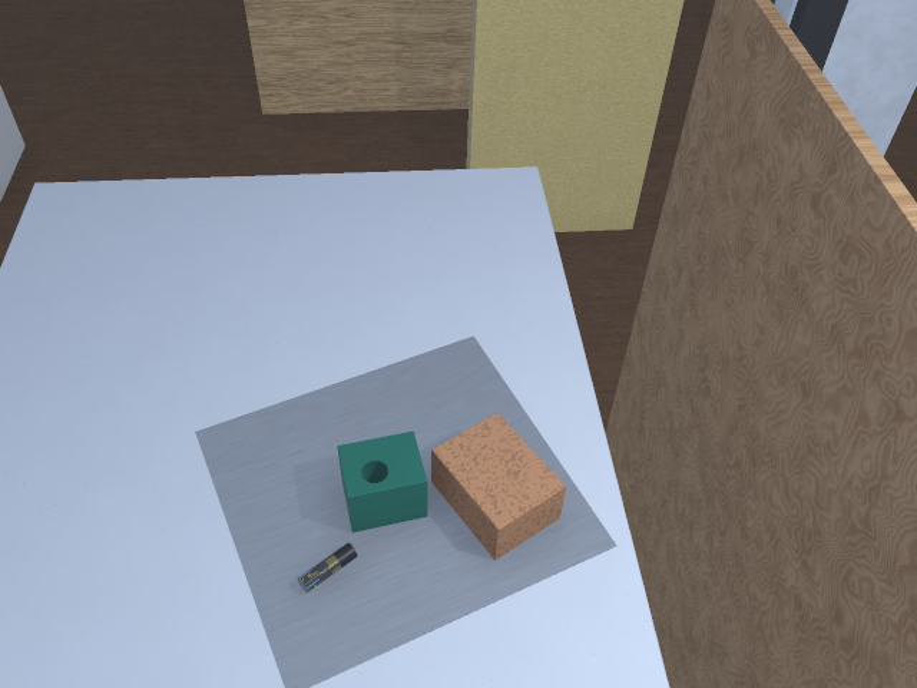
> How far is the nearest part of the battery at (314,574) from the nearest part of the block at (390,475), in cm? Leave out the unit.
1.9
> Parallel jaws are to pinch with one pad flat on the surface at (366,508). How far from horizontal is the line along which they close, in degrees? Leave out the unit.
0
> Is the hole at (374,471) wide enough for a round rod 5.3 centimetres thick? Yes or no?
No.
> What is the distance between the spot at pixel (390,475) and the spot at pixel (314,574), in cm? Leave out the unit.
12.8
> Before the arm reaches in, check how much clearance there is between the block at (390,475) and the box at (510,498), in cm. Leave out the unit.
1.4
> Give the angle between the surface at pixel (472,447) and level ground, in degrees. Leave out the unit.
0
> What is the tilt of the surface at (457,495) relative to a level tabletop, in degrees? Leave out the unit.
90
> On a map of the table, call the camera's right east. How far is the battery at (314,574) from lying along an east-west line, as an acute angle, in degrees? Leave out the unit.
41
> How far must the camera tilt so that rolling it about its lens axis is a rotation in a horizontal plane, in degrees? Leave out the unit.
43
